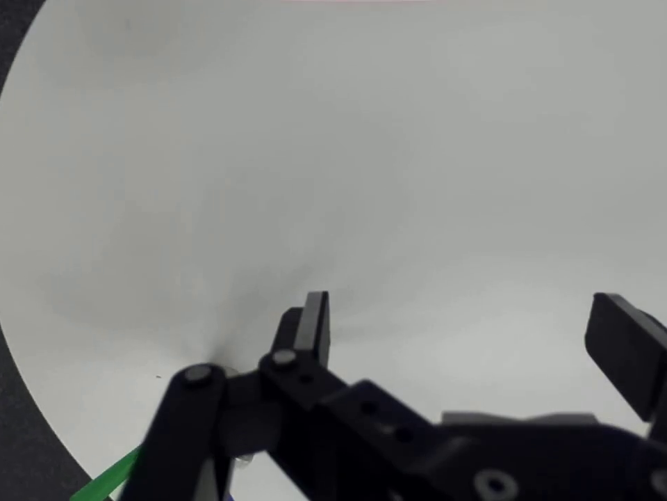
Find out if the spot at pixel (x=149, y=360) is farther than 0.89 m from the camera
no
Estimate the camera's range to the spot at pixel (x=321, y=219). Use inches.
19.1 in
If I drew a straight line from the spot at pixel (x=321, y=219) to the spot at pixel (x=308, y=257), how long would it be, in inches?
1.9 in
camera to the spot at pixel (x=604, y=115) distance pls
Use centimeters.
38.2 cm
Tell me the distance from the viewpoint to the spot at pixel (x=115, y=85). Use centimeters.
46.8 cm
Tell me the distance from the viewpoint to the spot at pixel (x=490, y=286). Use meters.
0.479 m
